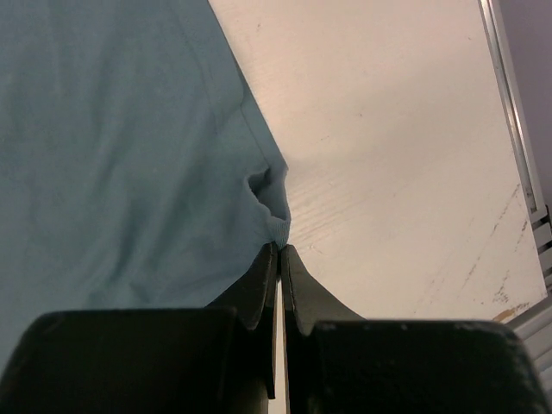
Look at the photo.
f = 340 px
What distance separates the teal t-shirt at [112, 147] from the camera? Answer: It's roughly 22.0 centimetres from the lens.
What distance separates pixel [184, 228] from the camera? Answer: It's roughly 23.8 centimetres from the lens.
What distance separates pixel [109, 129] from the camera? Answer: It's roughly 21.8 centimetres from the lens.
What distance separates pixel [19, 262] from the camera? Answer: It's roughly 21.6 centimetres from the lens.
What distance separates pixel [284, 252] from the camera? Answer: It's roughly 14.1 centimetres from the lens.
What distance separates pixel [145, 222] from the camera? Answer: It's roughly 23.0 centimetres from the lens.
